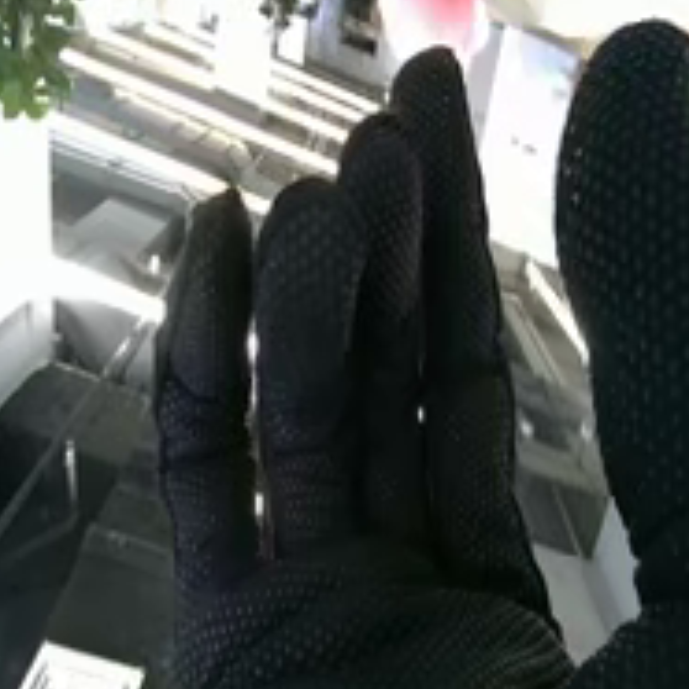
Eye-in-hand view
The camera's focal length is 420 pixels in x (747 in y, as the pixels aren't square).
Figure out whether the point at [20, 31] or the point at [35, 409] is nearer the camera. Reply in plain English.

I'd say the point at [20, 31].

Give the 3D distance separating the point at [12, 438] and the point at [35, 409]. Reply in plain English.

Looks like 0.18m.

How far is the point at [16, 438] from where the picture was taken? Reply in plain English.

Approximately 2.98m.

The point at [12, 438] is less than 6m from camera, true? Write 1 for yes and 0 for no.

1

